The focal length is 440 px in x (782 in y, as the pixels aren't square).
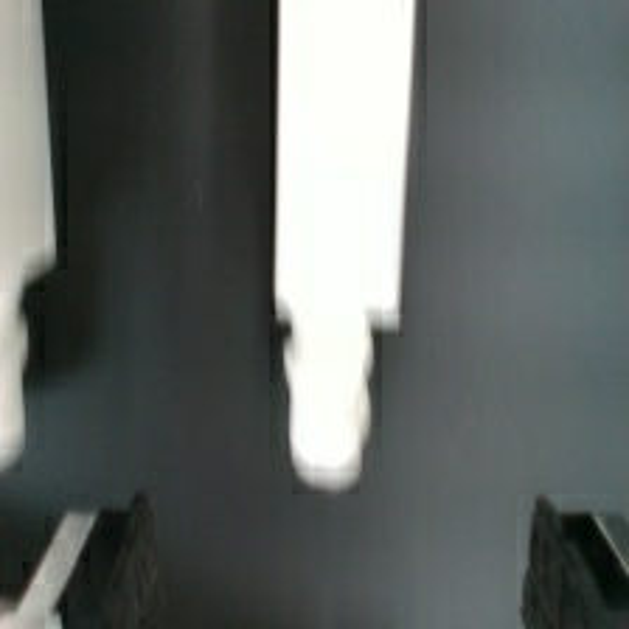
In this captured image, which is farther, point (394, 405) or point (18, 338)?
point (394, 405)

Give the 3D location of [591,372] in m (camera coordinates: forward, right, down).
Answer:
(0.149, 0.091, 0.012)

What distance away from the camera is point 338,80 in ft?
0.345

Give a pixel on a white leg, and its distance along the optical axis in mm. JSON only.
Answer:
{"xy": [343, 197], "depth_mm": 108}

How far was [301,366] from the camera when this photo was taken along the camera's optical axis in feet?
0.358

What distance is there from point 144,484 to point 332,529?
61 millimetres

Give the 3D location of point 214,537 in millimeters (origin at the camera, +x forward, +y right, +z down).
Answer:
(145, -34, 42)

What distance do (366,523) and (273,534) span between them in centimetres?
3.1

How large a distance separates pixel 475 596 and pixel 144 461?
0.376 feet

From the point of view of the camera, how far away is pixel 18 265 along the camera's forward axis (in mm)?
116

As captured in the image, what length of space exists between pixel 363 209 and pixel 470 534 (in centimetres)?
8.4

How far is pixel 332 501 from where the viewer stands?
147 mm

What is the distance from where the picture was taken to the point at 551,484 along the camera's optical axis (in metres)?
0.153

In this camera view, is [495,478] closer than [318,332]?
No

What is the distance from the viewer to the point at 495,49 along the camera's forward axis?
0.133 m

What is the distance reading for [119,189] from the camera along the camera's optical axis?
130 mm

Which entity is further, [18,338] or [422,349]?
[422,349]

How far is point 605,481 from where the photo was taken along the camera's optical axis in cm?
15.5
